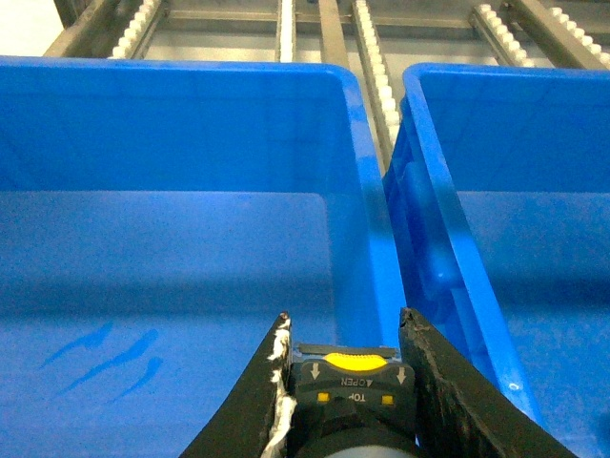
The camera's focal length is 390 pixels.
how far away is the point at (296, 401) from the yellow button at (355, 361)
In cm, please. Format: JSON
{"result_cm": 2.0}
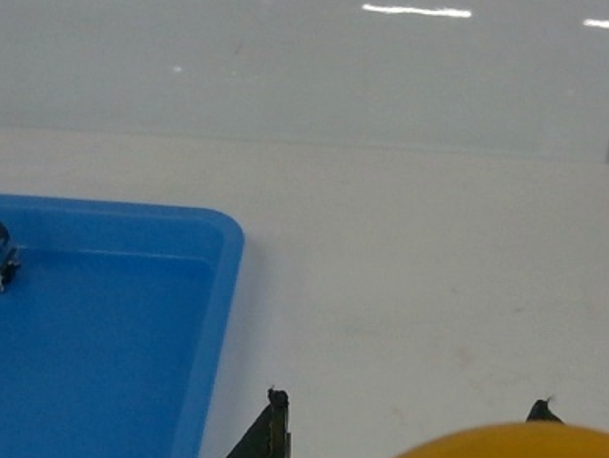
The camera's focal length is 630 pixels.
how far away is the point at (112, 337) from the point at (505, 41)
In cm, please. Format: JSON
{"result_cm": 42.7}
